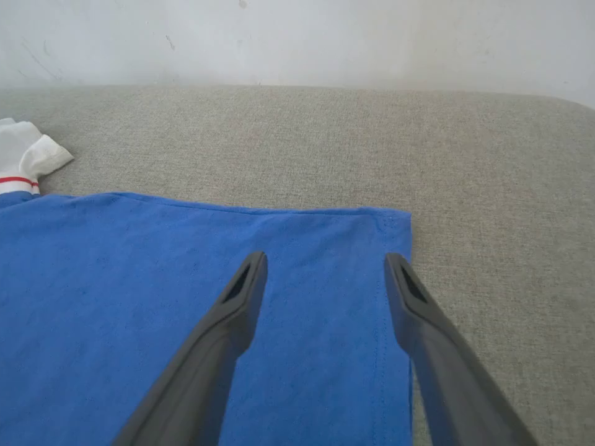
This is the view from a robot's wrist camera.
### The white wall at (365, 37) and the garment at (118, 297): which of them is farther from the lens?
the white wall

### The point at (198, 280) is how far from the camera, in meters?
0.202 meters

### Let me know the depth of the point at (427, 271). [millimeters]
191 millimeters

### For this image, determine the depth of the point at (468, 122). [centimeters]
27.8 centimeters

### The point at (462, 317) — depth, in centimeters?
17.3 centimeters

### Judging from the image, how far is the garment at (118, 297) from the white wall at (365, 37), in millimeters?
407 millimeters

